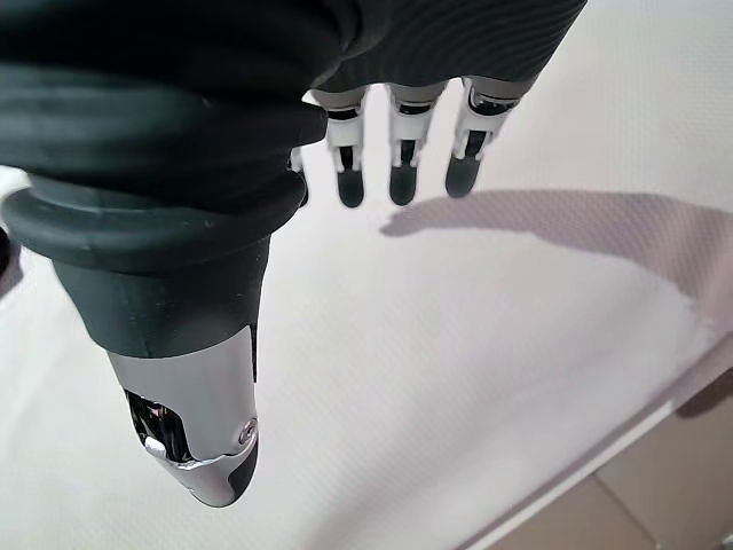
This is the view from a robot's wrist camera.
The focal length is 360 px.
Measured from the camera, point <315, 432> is 229 millimetres away.
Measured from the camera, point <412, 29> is 77 millimetres away.
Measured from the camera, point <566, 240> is 231 millimetres away.
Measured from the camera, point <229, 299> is 62 millimetres away.
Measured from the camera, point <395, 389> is 234 millimetres away.
